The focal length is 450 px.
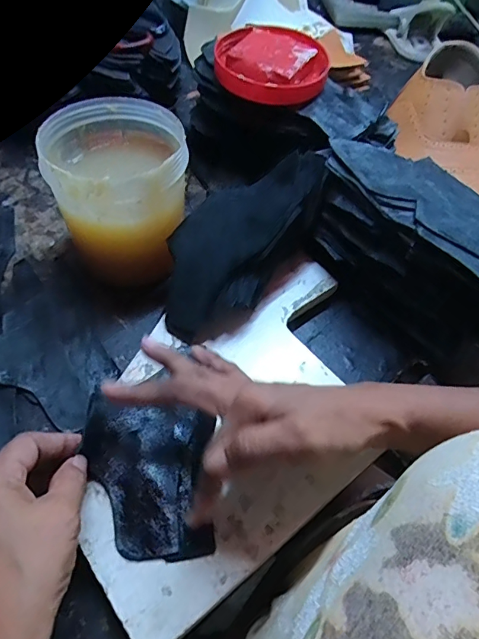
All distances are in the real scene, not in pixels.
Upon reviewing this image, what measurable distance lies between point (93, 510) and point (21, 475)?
0.225 feet

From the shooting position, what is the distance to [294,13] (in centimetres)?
74.1

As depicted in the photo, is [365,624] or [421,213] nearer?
[365,624]

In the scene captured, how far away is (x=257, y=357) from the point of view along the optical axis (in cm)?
37.5

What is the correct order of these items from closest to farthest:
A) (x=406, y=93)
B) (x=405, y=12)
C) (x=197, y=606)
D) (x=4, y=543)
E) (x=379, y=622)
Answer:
(x=379, y=622) < (x=4, y=543) < (x=197, y=606) < (x=406, y=93) < (x=405, y=12)

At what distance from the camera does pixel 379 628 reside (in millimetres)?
158

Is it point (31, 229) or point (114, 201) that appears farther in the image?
point (31, 229)

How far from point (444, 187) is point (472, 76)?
35.1 cm

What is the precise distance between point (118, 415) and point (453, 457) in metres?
0.225

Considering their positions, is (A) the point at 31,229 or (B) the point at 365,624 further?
(A) the point at 31,229

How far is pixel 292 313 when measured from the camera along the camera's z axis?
15.90 inches

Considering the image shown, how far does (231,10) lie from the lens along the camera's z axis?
0.696m

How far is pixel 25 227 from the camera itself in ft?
1.568

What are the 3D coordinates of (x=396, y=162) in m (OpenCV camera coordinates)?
(0.144, -0.144, 0.411)

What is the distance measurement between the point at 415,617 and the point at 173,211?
33.4cm

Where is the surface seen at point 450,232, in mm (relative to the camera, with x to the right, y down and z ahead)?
(165, -68, 351)

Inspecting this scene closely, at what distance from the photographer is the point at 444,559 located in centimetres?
16.0

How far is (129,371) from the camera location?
36.1cm

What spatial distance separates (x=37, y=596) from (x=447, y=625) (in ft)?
0.573

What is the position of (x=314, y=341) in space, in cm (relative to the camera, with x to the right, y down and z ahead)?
(6.9, 2.1, 41.4)

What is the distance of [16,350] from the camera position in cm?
38.1

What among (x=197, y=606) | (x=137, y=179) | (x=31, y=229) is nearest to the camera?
(x=197, y=606)

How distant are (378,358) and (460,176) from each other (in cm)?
30.0
